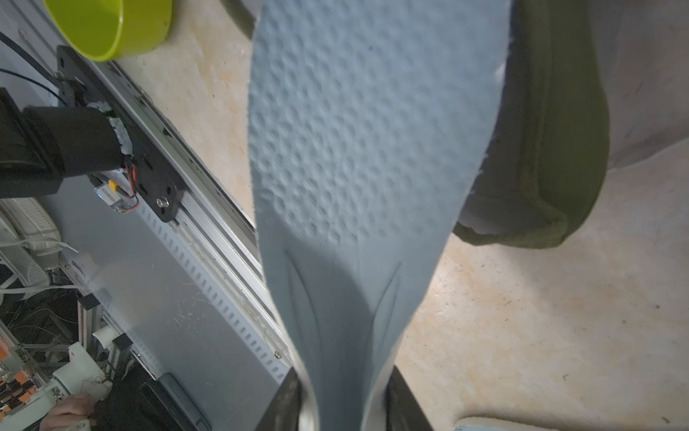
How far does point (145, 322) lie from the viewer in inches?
18.02

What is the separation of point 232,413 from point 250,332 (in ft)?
0.73

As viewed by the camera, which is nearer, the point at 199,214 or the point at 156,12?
the point at 156,12

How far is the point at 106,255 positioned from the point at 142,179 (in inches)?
9.89

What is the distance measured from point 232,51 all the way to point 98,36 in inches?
4.59

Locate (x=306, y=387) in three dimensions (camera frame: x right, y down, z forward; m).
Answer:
(-0.011, 0.045, 0.068)

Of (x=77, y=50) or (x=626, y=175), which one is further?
(x=77, y=50)

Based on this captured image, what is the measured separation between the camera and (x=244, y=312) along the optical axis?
307 mm

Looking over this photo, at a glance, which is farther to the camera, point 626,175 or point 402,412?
point 626,175

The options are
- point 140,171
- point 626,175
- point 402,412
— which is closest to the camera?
point 402,412

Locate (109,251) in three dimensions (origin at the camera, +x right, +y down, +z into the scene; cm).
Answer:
(-40.1, 5.7, 42.2)

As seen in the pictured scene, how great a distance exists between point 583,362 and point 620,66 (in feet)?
0.53

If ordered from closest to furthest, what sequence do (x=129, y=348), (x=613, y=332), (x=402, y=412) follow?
(x=402, y=412) → (x=613, y=332) → (x=129, y=348)

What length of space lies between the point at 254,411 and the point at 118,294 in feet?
1.11

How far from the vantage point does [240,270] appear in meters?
0.29

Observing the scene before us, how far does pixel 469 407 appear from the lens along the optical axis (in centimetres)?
21.1

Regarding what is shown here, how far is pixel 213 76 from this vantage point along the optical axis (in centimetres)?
21.9

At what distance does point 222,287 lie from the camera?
0.31 meters

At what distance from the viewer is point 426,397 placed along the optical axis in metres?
0.23

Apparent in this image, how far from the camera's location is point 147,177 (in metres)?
0.28

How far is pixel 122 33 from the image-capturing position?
0.572 feet

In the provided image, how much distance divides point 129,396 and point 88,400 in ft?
0.31

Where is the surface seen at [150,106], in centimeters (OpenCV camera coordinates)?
(-20.5, -10.7, 26.8)
